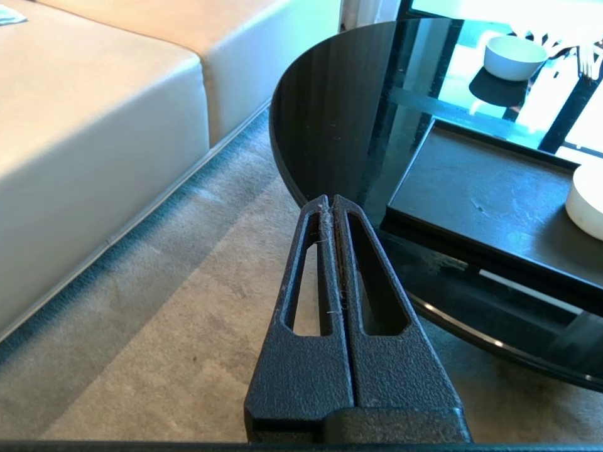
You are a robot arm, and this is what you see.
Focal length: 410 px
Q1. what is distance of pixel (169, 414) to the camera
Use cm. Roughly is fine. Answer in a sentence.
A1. Pixel (169, 414) lies at roughly 76 cm from the camera.

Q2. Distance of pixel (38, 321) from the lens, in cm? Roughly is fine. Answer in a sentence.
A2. Pixel (38, 321) sits 88 cm from the camera.

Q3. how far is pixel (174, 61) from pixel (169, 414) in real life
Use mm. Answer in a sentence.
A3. The real-world distance between pixel (169, 414) and pixel (174, 61) is approximately 715 mm.

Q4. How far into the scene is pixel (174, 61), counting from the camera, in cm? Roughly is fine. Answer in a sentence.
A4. In camera coordinates, pixel (174, 61) has a depth of 88 cm.

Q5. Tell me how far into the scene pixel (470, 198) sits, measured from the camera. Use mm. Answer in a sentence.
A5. The estimated depth of pixel (470, 198) from the camera is 561 mm.

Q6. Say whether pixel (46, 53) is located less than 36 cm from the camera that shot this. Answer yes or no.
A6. no

